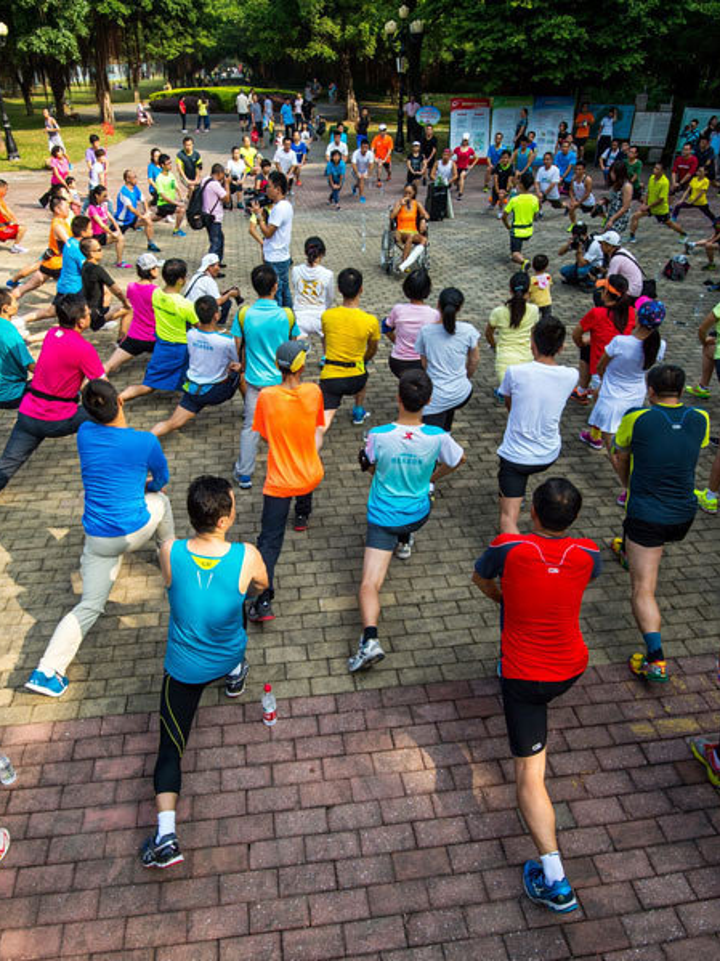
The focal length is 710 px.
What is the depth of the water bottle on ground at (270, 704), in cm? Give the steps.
Opposite edges: (267, 683), (270, 726)
True size ≈ 27.9 cm
Apparent size = √((270 − 267)² + (726 − 683)²) = 43 px
Distance = focal length × true size / apparent size = 710 × 27.9 / 43 = 460.7 cm
